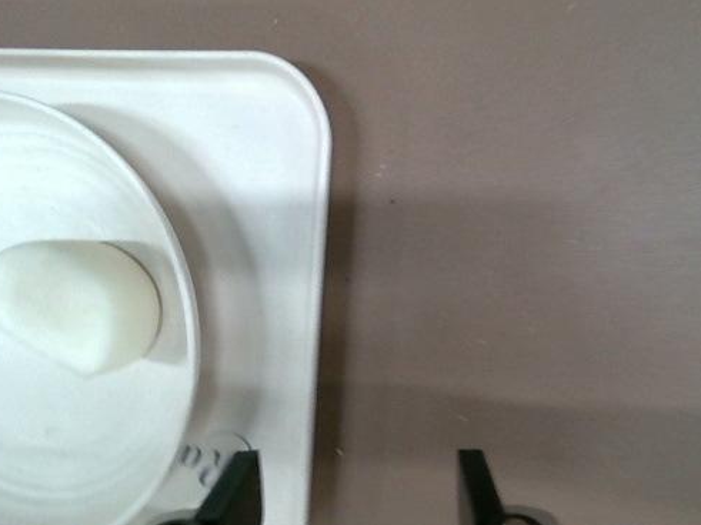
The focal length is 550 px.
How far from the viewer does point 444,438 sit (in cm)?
22.5

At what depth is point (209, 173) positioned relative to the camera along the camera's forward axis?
0.244 meters

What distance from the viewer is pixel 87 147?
10.27 inches

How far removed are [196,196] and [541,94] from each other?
0.150 meters

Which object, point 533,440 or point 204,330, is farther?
point 204,330

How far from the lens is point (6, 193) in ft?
0.912

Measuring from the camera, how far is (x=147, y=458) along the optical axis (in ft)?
0.862

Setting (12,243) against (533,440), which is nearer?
(533,440)

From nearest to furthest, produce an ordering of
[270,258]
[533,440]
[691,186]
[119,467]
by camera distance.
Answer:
[691,186]
[533,440]
[270,258]
[119,467]

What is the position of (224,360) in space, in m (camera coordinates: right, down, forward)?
(-0.055, 0.043, 0.248)

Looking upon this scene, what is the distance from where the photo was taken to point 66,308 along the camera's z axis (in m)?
0.238

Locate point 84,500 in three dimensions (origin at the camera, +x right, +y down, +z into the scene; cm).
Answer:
(-12.9, 11.6, 27.6)

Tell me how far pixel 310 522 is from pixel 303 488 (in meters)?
0.019

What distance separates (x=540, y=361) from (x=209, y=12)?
202mm

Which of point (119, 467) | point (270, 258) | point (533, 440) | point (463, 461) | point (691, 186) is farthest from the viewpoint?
point (119, 467)

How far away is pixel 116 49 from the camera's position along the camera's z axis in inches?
10.16

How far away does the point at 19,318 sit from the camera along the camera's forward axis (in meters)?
0.239

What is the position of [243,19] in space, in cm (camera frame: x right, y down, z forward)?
(-4.5, -10.3, 23.9)

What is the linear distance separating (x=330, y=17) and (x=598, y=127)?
0.116 meters

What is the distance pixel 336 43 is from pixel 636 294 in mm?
155

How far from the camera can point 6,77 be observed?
0.274 m

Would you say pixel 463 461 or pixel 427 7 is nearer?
pixel 463 461

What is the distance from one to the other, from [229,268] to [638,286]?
0.548ft
